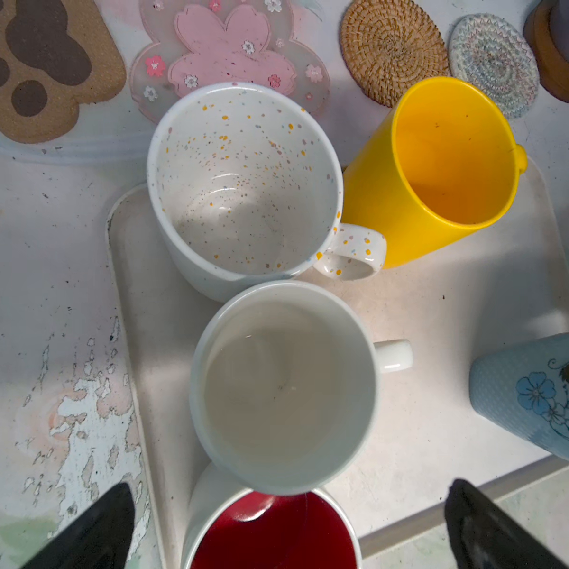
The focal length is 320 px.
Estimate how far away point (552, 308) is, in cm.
30.1
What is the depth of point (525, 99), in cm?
31.8
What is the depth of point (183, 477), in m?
0.209
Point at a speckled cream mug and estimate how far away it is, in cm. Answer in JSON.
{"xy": [244, 170], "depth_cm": 20.8}
